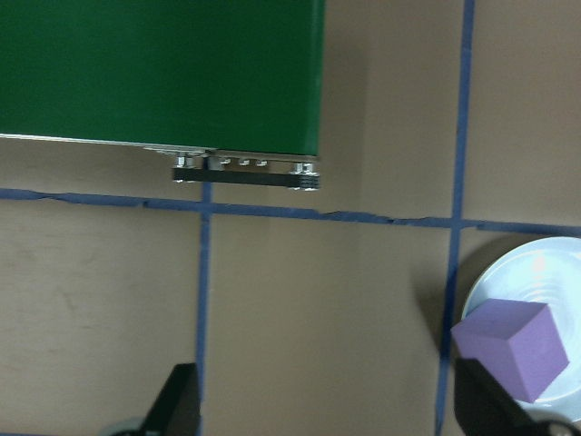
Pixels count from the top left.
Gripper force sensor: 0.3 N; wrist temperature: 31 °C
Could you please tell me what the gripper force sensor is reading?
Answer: 0.3 N
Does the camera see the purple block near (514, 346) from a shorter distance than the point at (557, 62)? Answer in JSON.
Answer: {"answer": true}
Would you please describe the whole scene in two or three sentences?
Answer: The camera looks down on a tan surface crossed by strips of blue tape. A purple block rests on a white, round, plate-like object at the right, and a large green panel with a metal and black edge fills the upper left. Dark gripper fingers are partly visible along the bottom edge.
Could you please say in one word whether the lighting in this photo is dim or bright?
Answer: Dim
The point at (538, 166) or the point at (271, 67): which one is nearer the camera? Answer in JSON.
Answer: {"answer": "point at (271, 67)"}
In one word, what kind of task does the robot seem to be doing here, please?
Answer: Manipulation
